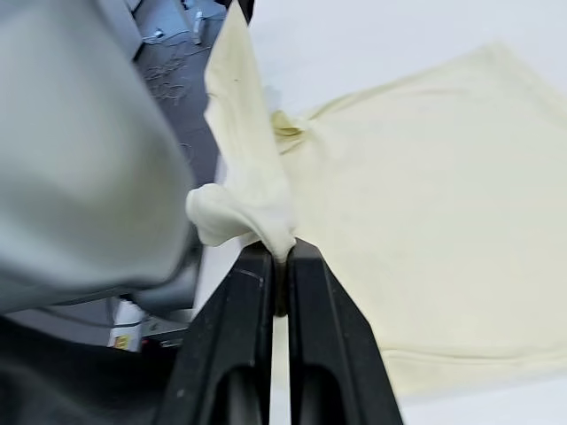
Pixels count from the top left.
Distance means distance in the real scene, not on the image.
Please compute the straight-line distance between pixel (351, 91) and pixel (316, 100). About 4.6 centimetres.
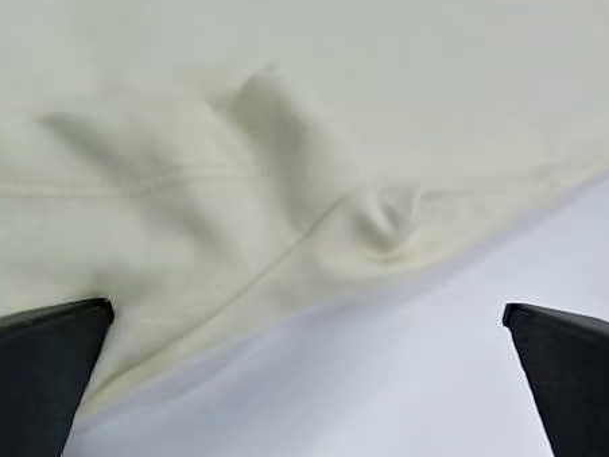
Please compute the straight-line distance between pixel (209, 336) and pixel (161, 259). About 2.3 centimetres.
